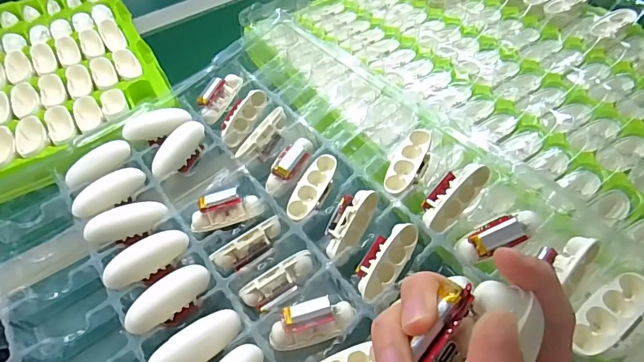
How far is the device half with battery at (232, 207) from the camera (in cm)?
36.5
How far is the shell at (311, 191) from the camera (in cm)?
36.0
